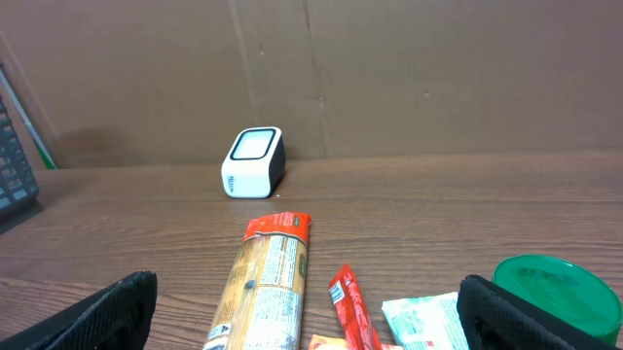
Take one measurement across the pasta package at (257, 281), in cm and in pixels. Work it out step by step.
True size ≈ 8.0 cm
Edges: (228, 278), (304, 286)
Apparent size = sqrt((304 - 228)^2 + (286 - 278)^2) = 76 px
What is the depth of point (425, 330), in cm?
24.6
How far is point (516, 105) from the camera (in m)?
0.525
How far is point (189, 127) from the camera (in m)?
0.725
